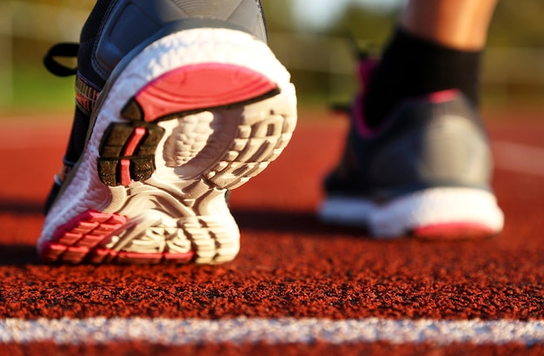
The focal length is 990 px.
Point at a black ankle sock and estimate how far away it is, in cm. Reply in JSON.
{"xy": [418, 74], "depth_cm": 81.0}
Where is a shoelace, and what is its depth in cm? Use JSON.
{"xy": [63, 53], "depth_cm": 64.6}
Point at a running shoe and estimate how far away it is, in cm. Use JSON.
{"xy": [415, 171], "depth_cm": 78.9}
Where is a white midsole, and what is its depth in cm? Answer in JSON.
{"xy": [139, 77], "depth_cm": 51.4}
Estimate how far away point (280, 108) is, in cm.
52.6
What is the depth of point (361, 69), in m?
0.901
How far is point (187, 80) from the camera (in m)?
0.512
